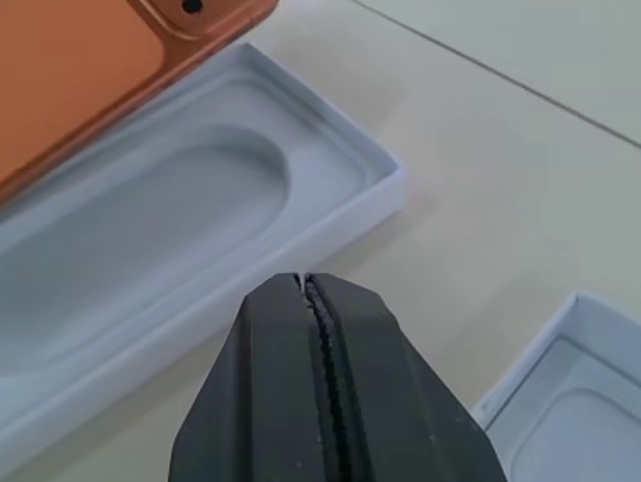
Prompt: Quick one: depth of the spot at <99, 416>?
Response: about 19.9 cm

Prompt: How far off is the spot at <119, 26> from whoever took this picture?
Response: about 20.5 cm

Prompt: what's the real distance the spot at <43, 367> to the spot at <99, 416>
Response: about 2.7 cm

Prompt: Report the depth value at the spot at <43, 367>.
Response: about 20.8 cm

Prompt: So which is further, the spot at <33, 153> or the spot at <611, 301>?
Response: the spot at <611, 301>

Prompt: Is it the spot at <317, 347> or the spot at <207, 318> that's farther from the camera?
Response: the spot at <207, 318>

